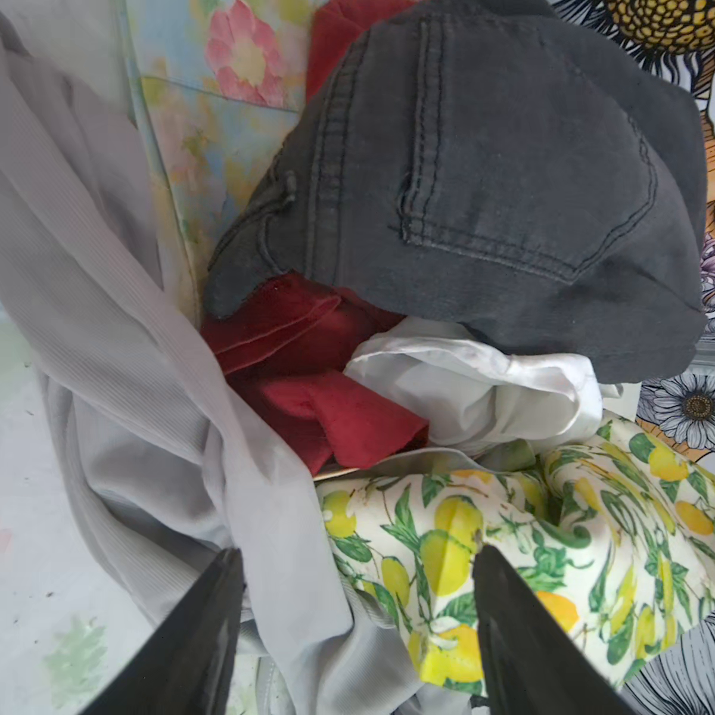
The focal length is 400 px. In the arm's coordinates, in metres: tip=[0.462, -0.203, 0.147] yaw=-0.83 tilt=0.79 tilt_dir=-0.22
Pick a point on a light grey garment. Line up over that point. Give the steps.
Light grey garment: at (186, 480)
Going straight down, the gripper lands at: (243, 492)
Error right in the picture ≈ -0.011 m
Error up in the picture ≈ -0.002 m
Picture right, in the arm's axes = (cos(yaw), sin(yaw)) = (cos(-0.83), sin(-0.83)) = (0.675, -0.738)
Picture up, in the arm's axes = (-sin(yaw), cos(yaw)) = (0.738, 0.675)
Move = error right × picture right + error up × picture up = -0.011 × (0.675, -0.738) + (-0.002) × (0.738, 0.675) = (-0.009, 0.007) m
New position = tip + move = (0.462, -0.203) + (-0.009, 0.007) = (0.453, -0.196) m
Distance to move = √((-0.009)² + 0.007²) = 0.011 m
Lined up to begin with (within 0.02 m)? 0.011 < 0.02, so yes
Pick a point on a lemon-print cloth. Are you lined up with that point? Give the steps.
Lemon-print cloth: at (622, 532)
Going straight down, the gripper lands at: (243, 492)
Error right in the picture ≈ 0.124 m
Error up in the picture ≈ -0.024 m
Picture right, in the arm's axes = (cos(yaw), sin(yaw)) = (cos(-0.83), sin(-0.83)) = (0.675, -0.738)
Picture up, in the arm's axes = (-sin(yaw), cos(yaw)) = (0.738, 0.675)
Move = error right × picture right + error up × picture up = 0.124 × (0.675, -0.738) + (-0.024) × (0.738, 0.675) = (0.066, -0.108) m
New position = tip + move = (0.462, -0.203) + (0.066, -0.108) = (0.528, -0.311) m
Distance to move = √(0.066² + (-0.108)²) = 0.127 m
Lined up (within 0.02 m)? 0.127 ≥ 0.02, so no
